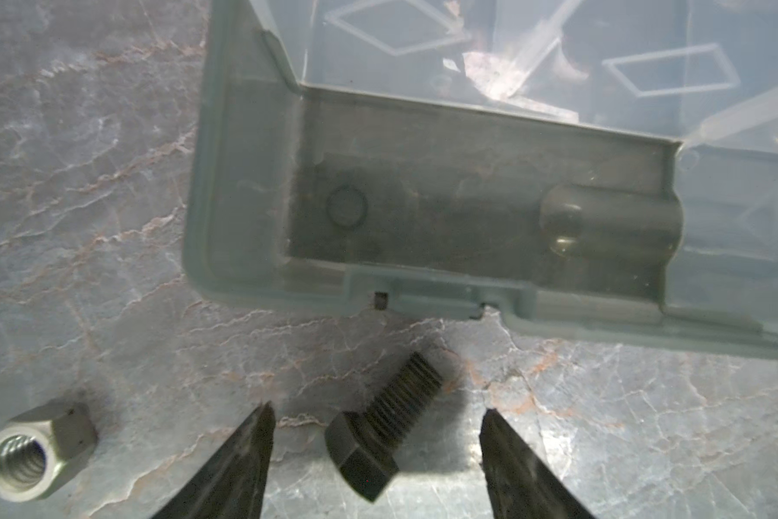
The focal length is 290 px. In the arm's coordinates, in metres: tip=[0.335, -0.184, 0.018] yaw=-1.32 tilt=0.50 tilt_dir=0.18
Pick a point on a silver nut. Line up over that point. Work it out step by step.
Silver nut: pixel (40, 451)
Where the gripper would land: (374, 423)
Gap right in the image ≈ -0.113 m
Gap up in the image ≈ -0.009 m
Image right, in the arm's axes = (cos(yaw), sin(yaw)) = (cos(-1.32), sin(-1.32)) = (0.248, -0.969)
Image up, in the arm's axes = (-sin(yaw), cos(yaw)) = (0.969, 0.248)
Move = gap right · image right + gap up · image up = -0.113 · (0.248, -0.969) + (-0.009) · (0.969, 0.248) = (-0.037, 0.107) m
Target = tip + move = (0.335, -0.184) + (-0.037, 0.107) = (0.298, -0.077) m
Length of the move = √((-0.037)² + 0.107²) = 0.113 m
Lined up before moving (within 0.02 m)? 0.113 ≥ 0.02, so no
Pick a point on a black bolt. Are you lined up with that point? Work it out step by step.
Black bolt: pixel (363, 438)
Where the gripper would land: (374, 423)
Gap right in the image ≈ -0.003 m
Gap up in the image ≈ 0.000 m
Image right, in the arm's axes = (cos(yaw), sin(yaw)) = (cos(-1.32), sin(-1.32)) = (0.248, -0.969)
Image up, in the arm's axes = (-sin(yaw), cos(yaw)) = (0.969, 0.248)
Move = gap right · image right + gap up · image up = -0.003 · (0.248, -0.969) + 0.000 · (0.969, 0.248) = (-0.001, 0.003) m
Target = tip + move = (0.335, -0.184) + (-0.001, 0.003) = (0.334, -0.181) m
Length of the move = √((-0.001)² + 0.003²) = 0.003 m
Lined up (within 0.02 m)? 0.003 < 0.02, so yes
